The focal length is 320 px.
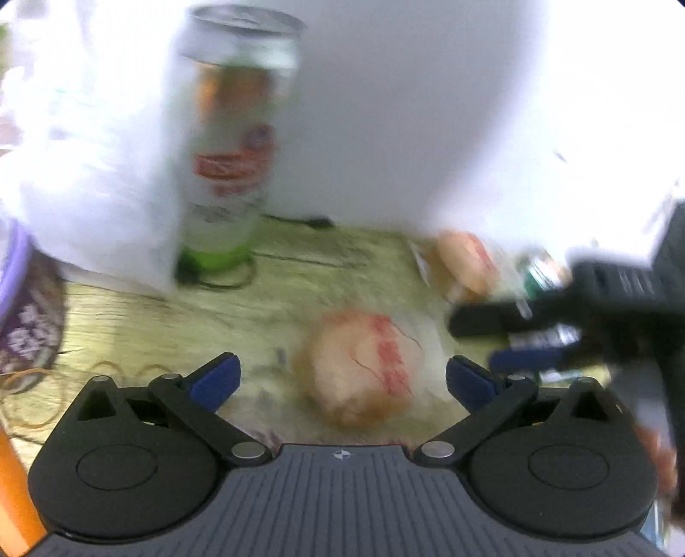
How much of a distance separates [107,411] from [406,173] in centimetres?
24.9

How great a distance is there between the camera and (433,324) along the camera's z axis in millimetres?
252

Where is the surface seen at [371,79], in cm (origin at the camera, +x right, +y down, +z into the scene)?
(1.8, -13.0, 17.3)

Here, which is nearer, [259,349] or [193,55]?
[193,55]

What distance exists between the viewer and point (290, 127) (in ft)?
0.65

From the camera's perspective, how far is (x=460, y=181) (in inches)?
10.23

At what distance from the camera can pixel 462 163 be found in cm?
24.2

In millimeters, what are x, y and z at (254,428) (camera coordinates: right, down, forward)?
(-51, 81, 167)

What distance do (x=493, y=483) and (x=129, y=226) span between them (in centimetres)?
17.8

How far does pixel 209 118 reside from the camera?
12.3 centimetres

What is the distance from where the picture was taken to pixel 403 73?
0.17 m

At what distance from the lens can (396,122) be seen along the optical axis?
204 mm

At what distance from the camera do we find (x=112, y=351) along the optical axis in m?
0.16

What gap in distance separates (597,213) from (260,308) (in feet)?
1.38

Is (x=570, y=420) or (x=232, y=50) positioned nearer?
(x=570, y=420)

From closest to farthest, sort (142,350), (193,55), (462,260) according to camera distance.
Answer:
(193,55) → (142,350) → (462,260)

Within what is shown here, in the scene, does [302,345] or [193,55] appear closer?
[193,55]

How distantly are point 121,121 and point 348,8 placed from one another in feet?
0.44

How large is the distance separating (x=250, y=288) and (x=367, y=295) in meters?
0.09

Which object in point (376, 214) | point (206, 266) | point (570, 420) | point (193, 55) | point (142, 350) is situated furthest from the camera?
point (376, 214)

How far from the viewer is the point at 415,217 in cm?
29.6

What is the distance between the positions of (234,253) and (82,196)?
11.3 cm

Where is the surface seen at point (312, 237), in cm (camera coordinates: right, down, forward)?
(-2.5, -4.0, 25.8)
